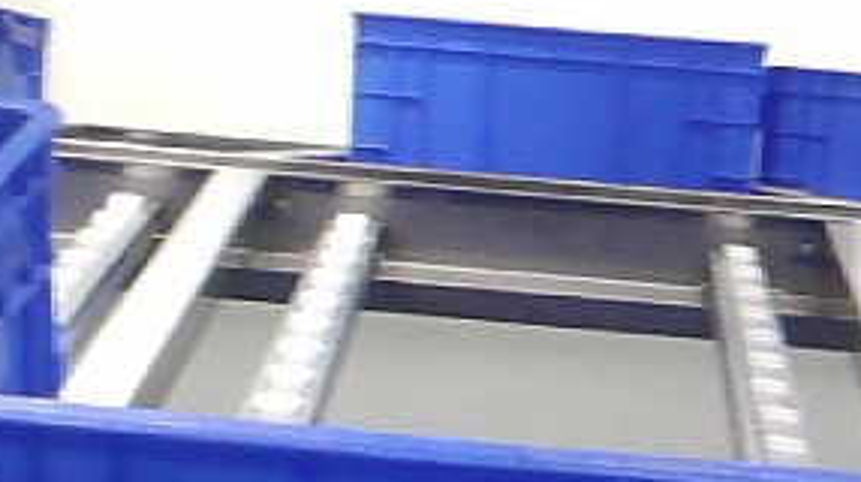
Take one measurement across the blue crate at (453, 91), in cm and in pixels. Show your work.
Physical size ≈ 42.0 cm
Opposite edges: (356, 87), (761, 119)
Size in pixels = √((761 - 356)² + (119 - 87)²) = 406 px
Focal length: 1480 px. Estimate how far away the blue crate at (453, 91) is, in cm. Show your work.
Depth = focal length · physical size / size in pixels = 1480 · 42.0 / 406 = 153.1 cm
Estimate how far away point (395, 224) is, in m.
1.175
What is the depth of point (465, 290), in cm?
116.0
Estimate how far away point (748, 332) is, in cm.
103.0
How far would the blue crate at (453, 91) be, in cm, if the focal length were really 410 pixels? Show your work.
Depth = focal length · physical size / size in pixels = 410 · 42.0 / 406 = 42.4 cm
